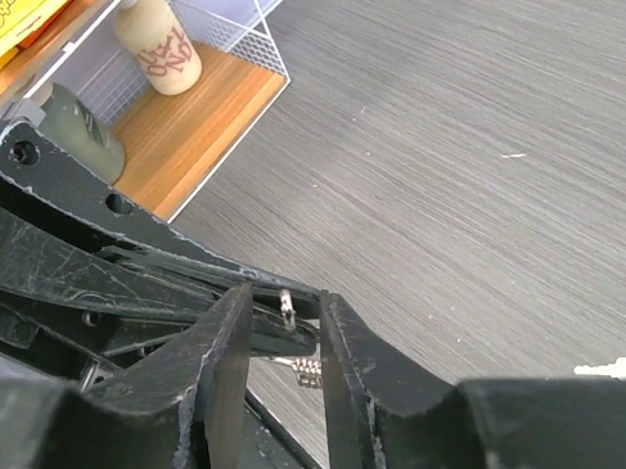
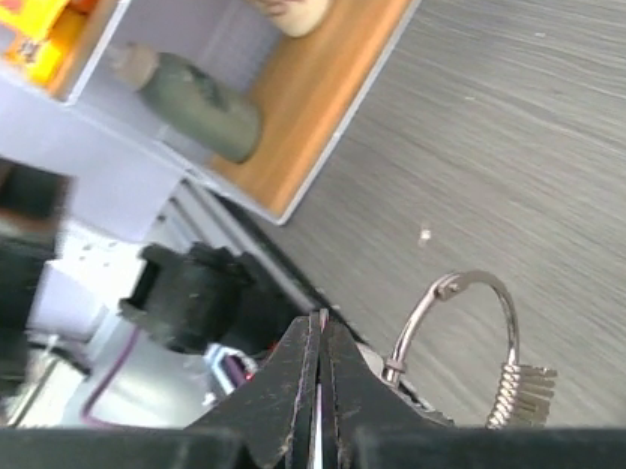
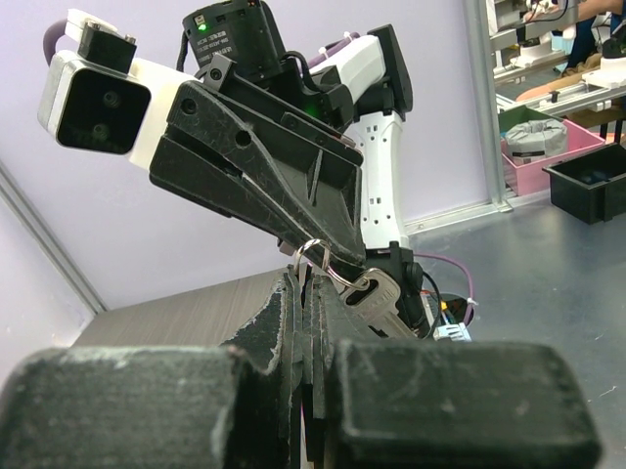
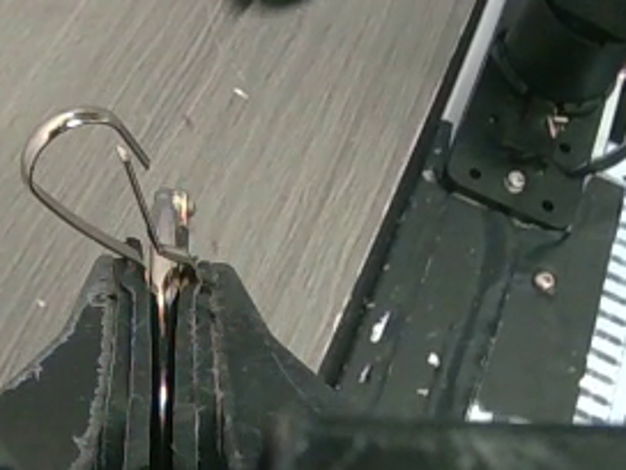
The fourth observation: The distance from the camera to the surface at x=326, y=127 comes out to 486 mm.
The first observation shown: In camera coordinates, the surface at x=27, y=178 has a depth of 152 mm.
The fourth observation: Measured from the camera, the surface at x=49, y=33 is 475 mm away.
